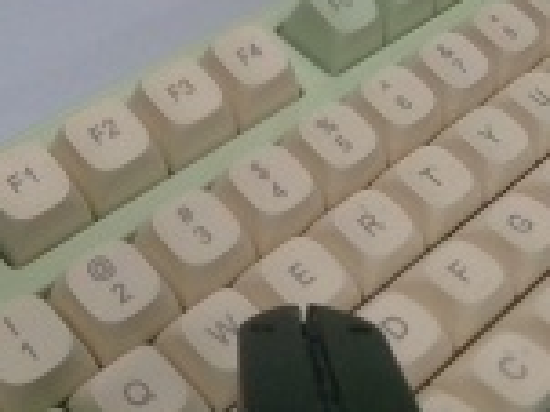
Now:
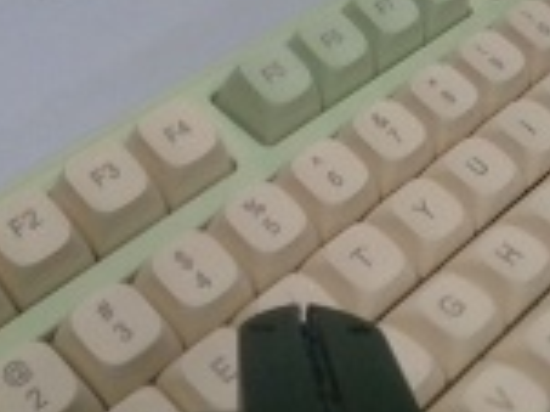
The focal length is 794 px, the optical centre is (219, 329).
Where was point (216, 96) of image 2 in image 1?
[281, 27]
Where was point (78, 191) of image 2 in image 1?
[155, 104]
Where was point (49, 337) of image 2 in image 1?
[126, 243]
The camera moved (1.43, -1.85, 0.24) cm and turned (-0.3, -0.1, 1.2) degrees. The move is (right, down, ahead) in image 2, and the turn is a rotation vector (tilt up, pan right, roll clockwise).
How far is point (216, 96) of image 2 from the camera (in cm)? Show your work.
Same point in image 1: (281, 27)
Lens distortion: small
With the camera's turn undone = (281, 27) rotated by (0.3, 0.1, -1.2) degrees = (276, 21)
Disparity in y = 21 - 96 = -75 px
Pixels from centre = 21 - 329 = -308 px
Depth = (focal length * move down - pixels from centre * move ahead) / disparity = (794 * (-1.85) - (-308) * 0.24) / (-75) = (-1468.9 - (-73.92)) / (-75) = -1394.98 / (-75) = 18.6 cm
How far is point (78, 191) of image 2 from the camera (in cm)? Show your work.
Same point in image 1: (155, 104)
Lens distortion: small
With the camera's turn undone = (155, 104) rotated by (0.3, 0.1, -1.2) degrees = (152, 101)
Disparity in y = 101 - 191 = -90 px
Pixels from centre = 101 - 329 = -228 px
Depth = (focal length * move down - pixels from centre * move ahead) / disparity = (794 * (-1.85) - (-228) * 0.24) / (-90) = (-1468.9 - (-54.72)) / (-90) = -1414.18 / (-90) = 15.7 cm
